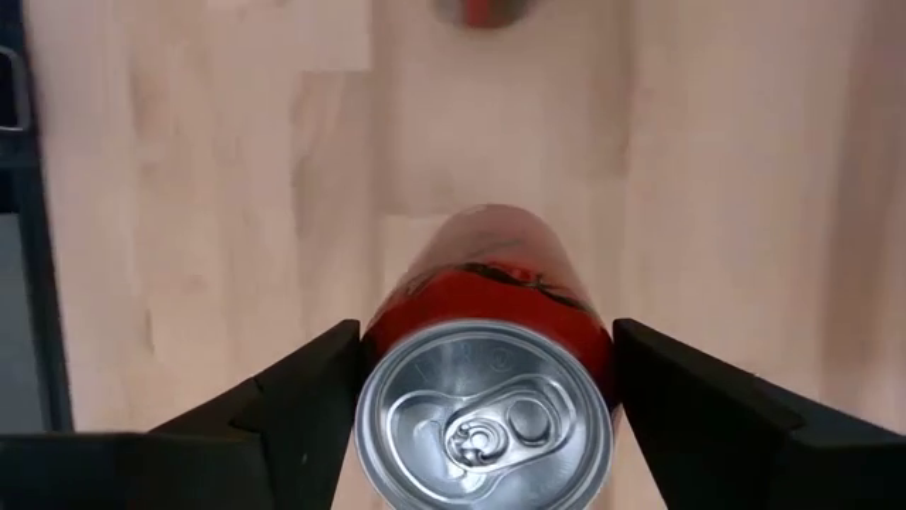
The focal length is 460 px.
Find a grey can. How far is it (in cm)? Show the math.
Pixel: (486, 431)
Opposite edges: (357, 414), (608, 414)
Size in pixels = 608 - 357 = 251 px
Real size ~ 5.0 cm
Depth = focal length * real size / size in pixels = 460 * 5.0 / 251 = 9.2 cm
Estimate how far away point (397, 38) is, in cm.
24.5
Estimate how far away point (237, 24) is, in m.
0.249
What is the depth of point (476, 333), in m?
0.091
